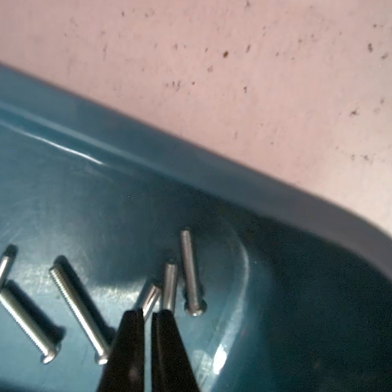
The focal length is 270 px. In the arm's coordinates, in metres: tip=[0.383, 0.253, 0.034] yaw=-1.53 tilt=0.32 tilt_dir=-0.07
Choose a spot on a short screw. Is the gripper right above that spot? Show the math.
Short screw: at (151, 295)
Going straight down, the gripper lands at: (157, 294)
Offset right in the image ≈ -0.003 m
Offset up in the image ≈ 0.000 m
Image right, in the arm's axes = (cos(yaw), sin(yaw)) = (cos(-1.53), sin(-1.53)) = (0.041, -0.999)
Image up, in the arm's axes = (-sin(yaw), cos(yaw)) = (0.999, 0.041)
Move = offset right × image right + offset up × image up = -0.003 × (0.041, -0.999) + 0.000 × (0.999, 0.041) = (0.000, 0.003) m
Goal = tip + move = (0.383, 0.253) + (0.000, 0.003) = (0.383, 0.256) m
Distance to move = √(0.000² + 0.003²) = 0.003 m
Lined up (within 0.02 m)? 0.003 < 0.02, so yes
